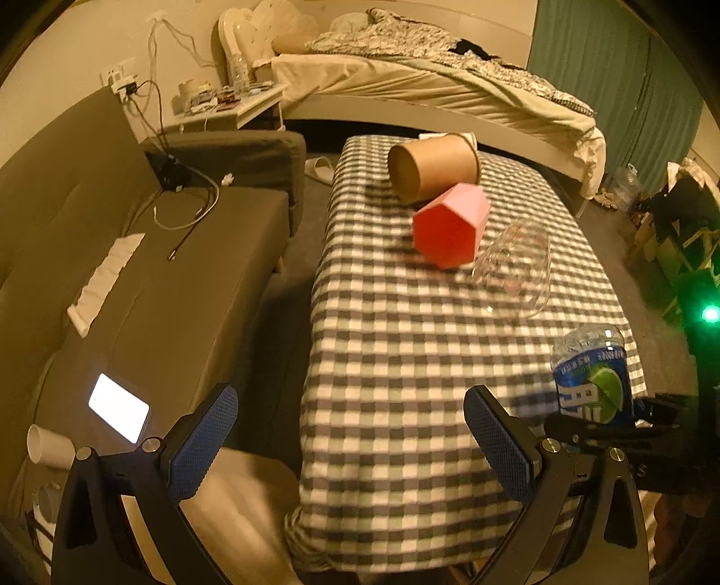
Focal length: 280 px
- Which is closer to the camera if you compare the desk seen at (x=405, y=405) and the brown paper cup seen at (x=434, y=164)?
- the desk
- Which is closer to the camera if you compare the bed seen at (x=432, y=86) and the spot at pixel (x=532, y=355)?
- the spot at pixel (x=532, y=355)
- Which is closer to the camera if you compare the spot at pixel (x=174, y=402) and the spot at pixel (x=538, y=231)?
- the spot at pixel (x=538, y=231)
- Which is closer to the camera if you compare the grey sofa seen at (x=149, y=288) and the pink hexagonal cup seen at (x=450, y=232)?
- the pink hexagonal cup
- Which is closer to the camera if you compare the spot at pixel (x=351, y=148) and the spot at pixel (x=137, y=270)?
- the spot at pixel (x=351, y=148)
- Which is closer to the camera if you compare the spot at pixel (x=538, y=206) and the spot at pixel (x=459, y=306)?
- the spot at pixel (x=459, y=306)
